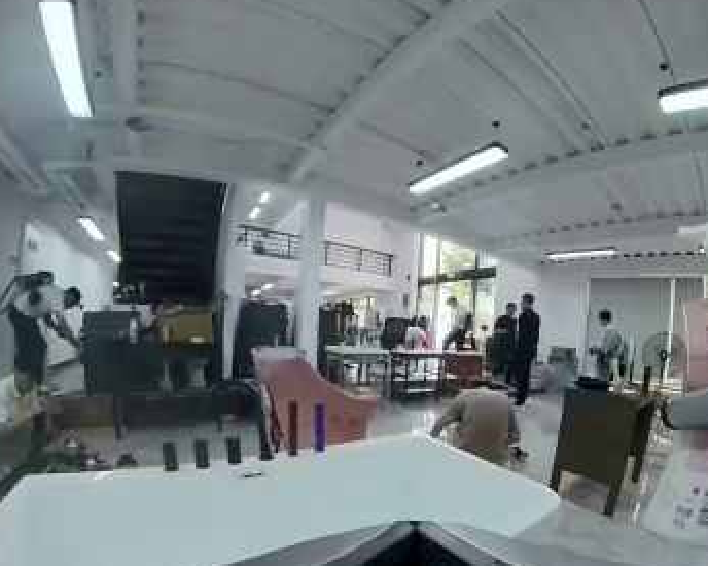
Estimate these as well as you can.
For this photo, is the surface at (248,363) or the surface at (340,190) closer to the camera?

surface at (248,363)

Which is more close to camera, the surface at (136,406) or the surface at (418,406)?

surface at (136,406)

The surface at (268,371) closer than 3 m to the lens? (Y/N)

Y

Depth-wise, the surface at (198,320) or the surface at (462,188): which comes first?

surface at (198,320)

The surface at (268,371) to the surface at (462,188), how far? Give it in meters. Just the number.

3.31

